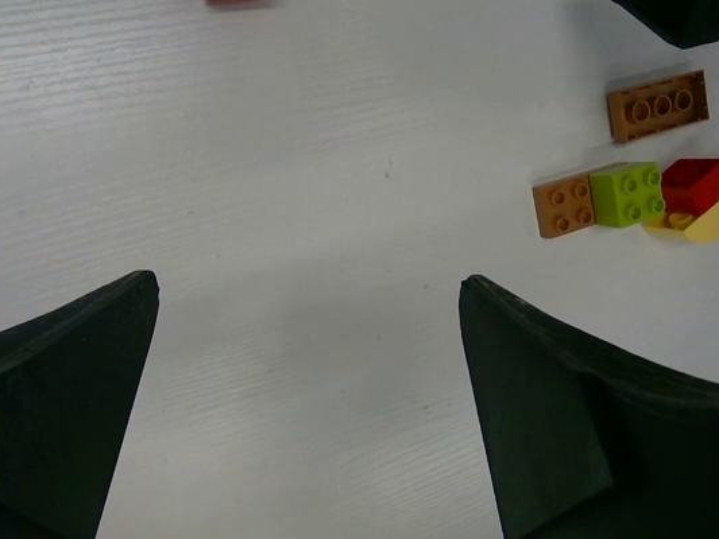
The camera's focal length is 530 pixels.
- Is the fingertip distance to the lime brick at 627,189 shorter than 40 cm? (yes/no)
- Yes
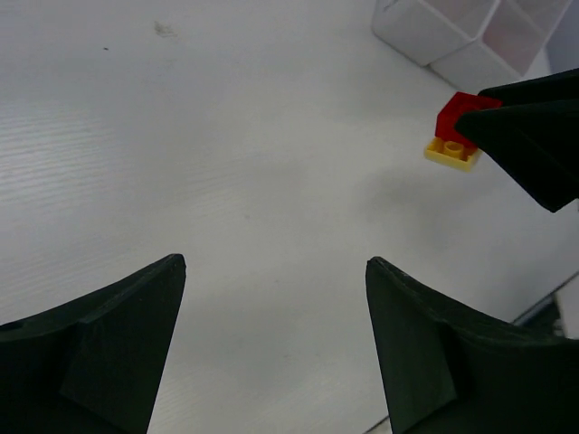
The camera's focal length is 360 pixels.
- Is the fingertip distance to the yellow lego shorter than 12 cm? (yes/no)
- No
